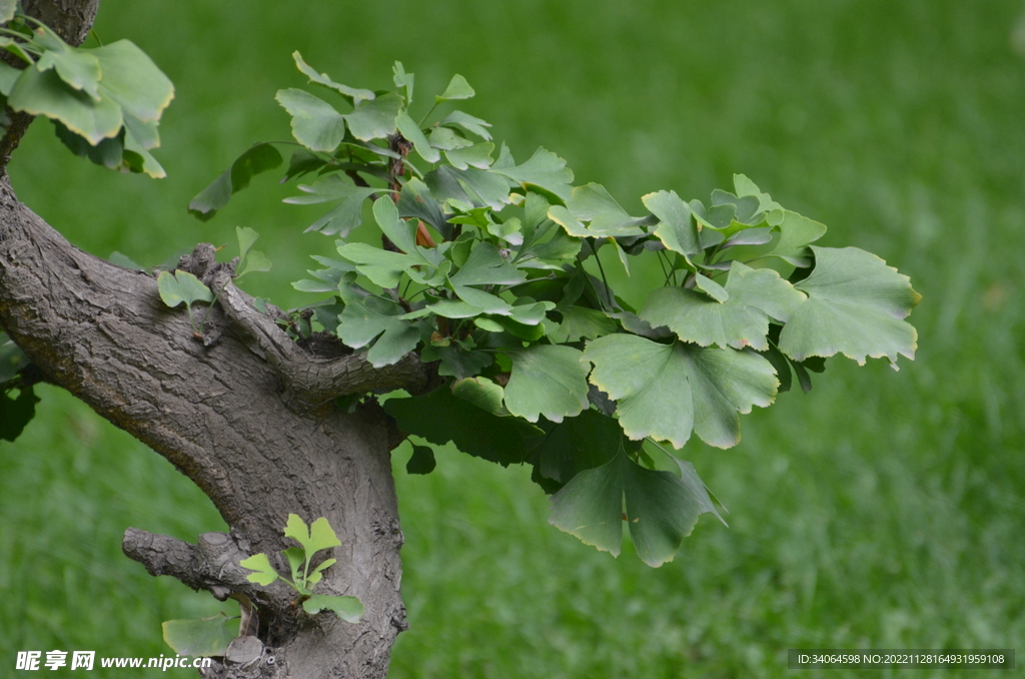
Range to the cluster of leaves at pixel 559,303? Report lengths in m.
0.492 meters
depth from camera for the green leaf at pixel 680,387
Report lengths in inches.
18.0 inches
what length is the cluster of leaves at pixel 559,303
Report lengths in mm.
276 millimeters
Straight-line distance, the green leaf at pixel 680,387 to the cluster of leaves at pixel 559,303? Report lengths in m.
0.063 meters
